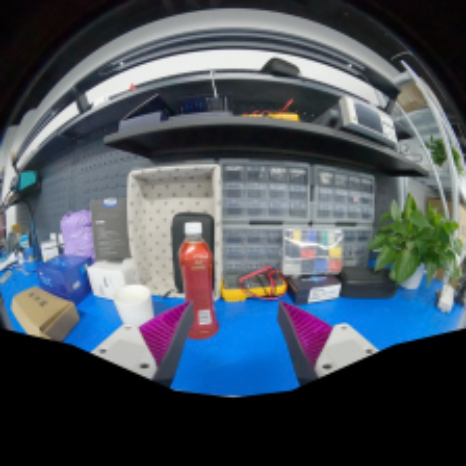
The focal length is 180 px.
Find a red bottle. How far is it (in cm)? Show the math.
Position in the image: (196, 261)
Edges: (183, 282), (210, 279)
Apparent size = √((210 − 183)² + (282 − 279)²) = 27 px
Physical size ≈ 4.7 cm
Depth = focal length × physical size ÷ apparent size = 180 × 4.7 ÷ 27 = 31.3 cm
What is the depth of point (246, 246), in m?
0.55
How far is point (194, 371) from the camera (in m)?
0.23
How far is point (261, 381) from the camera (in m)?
0.21
